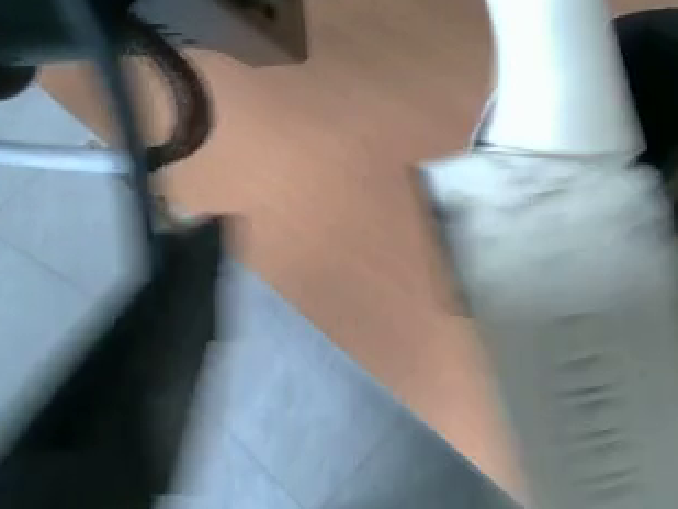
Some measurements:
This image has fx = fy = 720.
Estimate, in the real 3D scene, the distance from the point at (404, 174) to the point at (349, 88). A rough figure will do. 4 inches
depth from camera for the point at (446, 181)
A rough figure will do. 5 inches
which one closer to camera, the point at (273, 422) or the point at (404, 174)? the point at (404, 174)
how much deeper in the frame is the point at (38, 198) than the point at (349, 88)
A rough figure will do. 37 inches
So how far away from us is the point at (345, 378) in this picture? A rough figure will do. 52 inches
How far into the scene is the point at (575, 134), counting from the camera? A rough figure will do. 5 inches
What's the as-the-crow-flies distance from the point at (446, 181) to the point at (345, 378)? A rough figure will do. 48 inches
